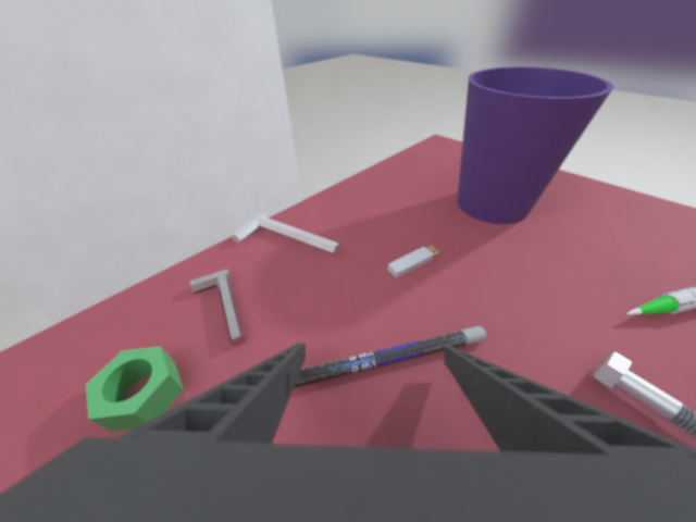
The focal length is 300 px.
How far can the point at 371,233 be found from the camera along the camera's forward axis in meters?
0.238

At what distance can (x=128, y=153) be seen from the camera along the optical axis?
456 mm

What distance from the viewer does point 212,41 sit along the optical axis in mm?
463

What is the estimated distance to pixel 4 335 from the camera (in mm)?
1127

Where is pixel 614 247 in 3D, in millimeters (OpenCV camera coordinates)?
(196, -10, 217)

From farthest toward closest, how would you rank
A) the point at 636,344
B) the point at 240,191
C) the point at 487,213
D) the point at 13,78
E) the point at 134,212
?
the point at 240,191 > the point at 134,212 > the point at 13,78 > the point at 487,213 > the point at 636,344

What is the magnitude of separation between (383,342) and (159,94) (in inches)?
20.13

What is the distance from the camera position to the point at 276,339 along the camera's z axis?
0.169 m

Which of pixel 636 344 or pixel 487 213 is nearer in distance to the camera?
pixel 636 344

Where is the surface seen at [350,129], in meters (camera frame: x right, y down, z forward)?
(0.024, -1.149, 2.587)

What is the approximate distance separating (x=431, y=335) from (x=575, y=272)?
0.117 meters

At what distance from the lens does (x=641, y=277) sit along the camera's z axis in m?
0.195

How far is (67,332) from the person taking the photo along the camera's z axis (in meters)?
0.178

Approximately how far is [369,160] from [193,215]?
1.747 m

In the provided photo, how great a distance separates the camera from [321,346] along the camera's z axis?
165 mm

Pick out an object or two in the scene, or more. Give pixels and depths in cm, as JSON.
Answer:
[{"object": "nut", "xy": [122, 383], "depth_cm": 14.6}, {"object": "hex key", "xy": [227, 302], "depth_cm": 18.0}, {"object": "cup", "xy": [521, 136], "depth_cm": 18.6}, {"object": "bolt", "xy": [643, 392], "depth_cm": 13.1}, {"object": "pen", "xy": [388, 356], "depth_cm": 15.1}, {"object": "plug", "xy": [412, 261], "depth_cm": 20.5}]

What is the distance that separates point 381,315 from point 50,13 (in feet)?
1.676

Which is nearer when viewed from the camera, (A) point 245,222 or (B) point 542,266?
(B) point 542,266
